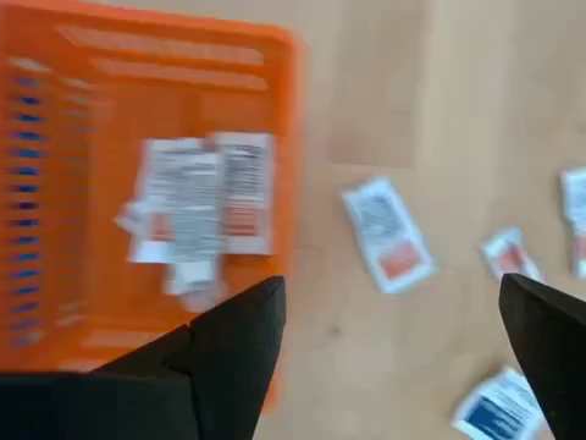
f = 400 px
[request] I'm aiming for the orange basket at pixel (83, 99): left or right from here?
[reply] Left
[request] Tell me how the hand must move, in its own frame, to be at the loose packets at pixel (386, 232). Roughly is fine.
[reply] 8 mm right, 26 mm down, 106 mm forward
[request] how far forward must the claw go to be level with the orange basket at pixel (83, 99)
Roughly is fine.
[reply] 100 mm
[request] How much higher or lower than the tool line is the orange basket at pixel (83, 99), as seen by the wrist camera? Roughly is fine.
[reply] 45 mm up
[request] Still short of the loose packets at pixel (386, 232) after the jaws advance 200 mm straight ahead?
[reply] No
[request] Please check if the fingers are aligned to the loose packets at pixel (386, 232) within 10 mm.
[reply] No
